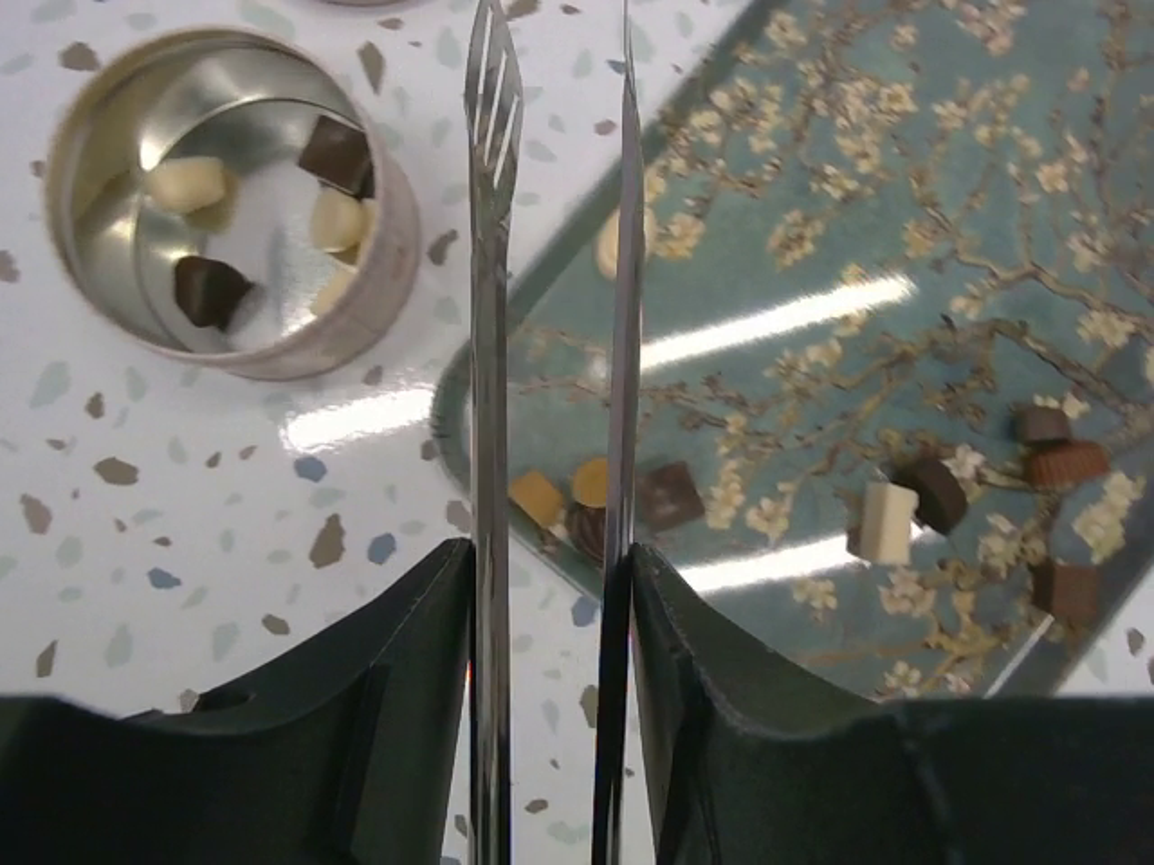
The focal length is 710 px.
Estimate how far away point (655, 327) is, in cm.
33.1
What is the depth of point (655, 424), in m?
0.330
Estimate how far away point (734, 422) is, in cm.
32.9
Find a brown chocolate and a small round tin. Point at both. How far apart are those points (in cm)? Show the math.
Brown chocolate: pixel (210, 287), depth ≈ 30.3 cm
Small round tin: pixel (238, 98), depth ≈ 32.1 cm
Offset in the image plane ≈ 9.1 cm
Depth offset = 32.1 - 30.3 = 1.8 cm
Distance = √(offset in the image plane² + depth offset²) = √(9.1² + 1.8²) = 9.3 cm
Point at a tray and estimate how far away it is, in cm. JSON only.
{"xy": [898, 190], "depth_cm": 33.4}
